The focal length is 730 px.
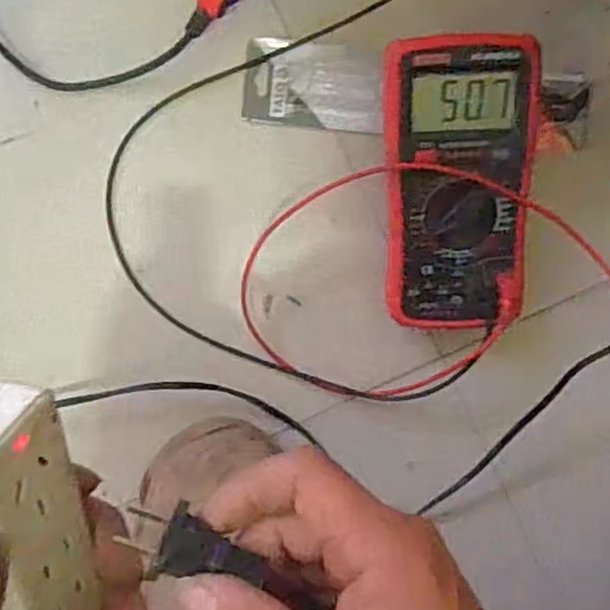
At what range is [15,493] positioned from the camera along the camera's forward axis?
9.40 inches

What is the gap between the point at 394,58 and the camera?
422 mm

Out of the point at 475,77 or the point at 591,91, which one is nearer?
the point at 475,77

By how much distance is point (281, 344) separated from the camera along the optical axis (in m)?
0.51

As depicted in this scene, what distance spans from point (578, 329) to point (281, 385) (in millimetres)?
224

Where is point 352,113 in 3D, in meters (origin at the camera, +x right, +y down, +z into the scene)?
(0.033, -0.132, 0.489)

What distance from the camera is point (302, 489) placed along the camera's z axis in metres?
0.26

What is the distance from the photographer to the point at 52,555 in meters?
0.26

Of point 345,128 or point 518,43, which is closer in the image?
point 518,43

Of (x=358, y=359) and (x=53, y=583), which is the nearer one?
(x=53, y=583)

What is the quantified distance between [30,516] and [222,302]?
27.9 centimetres

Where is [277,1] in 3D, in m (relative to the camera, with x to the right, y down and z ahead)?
(-0.019, -0.209, 0.483)

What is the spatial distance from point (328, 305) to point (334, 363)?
0.04 meters

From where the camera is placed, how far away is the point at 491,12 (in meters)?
0.48

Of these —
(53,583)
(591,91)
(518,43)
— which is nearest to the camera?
(53,583)

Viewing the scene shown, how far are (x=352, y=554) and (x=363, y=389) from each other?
0.26m

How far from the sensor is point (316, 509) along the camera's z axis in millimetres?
259

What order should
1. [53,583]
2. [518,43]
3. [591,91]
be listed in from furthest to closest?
1. [591,91]
2. [518,43]
3. [53,583]

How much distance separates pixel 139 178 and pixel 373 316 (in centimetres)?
19.0

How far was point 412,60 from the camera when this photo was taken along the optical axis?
415 millimetres

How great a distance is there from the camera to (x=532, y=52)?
16.16 inches

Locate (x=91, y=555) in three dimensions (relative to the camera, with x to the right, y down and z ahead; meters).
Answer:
(-0.083, 0.097, 0.291)

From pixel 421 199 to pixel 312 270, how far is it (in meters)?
0.10
